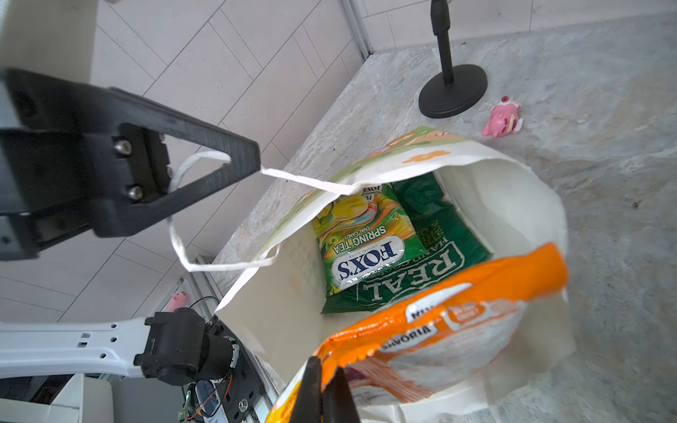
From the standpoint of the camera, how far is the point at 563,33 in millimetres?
444

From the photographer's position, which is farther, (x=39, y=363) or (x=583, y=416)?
(x=39, y=363)

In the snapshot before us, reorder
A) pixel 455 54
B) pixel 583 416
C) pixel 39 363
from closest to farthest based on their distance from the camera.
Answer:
pixel 583 416 → pixel 39 363 → pixel 455 54

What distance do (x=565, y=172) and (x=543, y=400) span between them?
248 mm

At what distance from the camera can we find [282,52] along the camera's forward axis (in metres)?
0.63

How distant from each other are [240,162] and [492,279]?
11.7cm

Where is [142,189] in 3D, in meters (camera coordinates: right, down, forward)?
(-0.110, -0.011, 0.132)

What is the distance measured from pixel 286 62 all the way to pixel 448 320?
70.9cm

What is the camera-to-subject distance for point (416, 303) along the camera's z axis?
0.07 metres

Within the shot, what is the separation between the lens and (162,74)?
0.49 meters

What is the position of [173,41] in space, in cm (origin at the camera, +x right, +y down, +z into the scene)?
(-32.9, -31.4, 49.1)

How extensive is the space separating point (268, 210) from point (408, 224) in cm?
38.8

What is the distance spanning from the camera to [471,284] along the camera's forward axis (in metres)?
0.07

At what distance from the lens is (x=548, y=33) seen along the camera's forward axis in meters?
0.46

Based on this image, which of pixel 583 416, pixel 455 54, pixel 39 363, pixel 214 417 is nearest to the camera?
pixel 583 416

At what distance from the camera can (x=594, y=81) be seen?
14.79 inches

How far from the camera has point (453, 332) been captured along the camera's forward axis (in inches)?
2.90

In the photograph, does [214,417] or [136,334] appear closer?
[136,334]

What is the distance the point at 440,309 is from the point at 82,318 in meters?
0.79

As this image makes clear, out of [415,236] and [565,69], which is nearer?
[415,236]

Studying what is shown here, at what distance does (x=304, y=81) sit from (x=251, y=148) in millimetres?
640

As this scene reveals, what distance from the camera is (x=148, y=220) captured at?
0.418ft

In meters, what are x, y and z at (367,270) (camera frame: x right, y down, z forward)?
(0.034, 0.071, 0.306)
